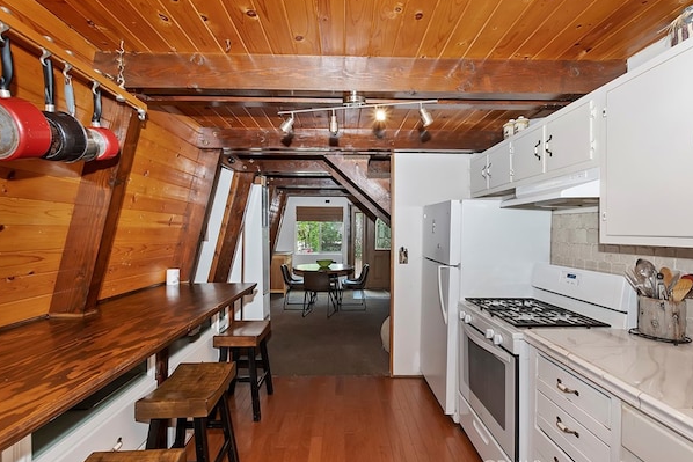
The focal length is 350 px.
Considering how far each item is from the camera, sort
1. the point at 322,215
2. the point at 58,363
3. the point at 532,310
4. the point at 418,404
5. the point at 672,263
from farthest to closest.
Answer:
the point at 322,215, the point at 418,404, the point at 532,310, the point at 672,263, the point at 58,363

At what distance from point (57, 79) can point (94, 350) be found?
1.09 m

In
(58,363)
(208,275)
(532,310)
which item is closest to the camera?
(58,363)

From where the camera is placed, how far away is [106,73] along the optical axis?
1.68 meters

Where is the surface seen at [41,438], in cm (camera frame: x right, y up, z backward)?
(-120, -82, -140)

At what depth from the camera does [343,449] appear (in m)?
2.35

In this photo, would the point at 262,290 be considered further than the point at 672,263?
Yes

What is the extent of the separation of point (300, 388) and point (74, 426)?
198cm

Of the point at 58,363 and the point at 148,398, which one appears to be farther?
the point at 148,398

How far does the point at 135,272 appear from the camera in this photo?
2628 mm

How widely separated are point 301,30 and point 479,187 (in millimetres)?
2213

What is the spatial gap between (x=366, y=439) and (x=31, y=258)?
225 centimetres

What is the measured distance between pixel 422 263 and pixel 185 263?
224 cm

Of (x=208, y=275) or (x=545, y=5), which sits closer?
(x=545, y=5)

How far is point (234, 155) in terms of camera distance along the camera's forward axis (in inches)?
139

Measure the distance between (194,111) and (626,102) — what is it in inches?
101

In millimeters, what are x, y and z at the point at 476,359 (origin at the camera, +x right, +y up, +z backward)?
(845, -832, -2236)

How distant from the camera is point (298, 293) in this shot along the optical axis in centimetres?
801

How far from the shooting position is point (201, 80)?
174cm

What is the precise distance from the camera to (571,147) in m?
1.81

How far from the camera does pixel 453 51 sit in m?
1.70

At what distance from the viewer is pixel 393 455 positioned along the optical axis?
2294 millimetres

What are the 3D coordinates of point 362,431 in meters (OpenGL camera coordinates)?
(0.12, -1.48, -2.57)
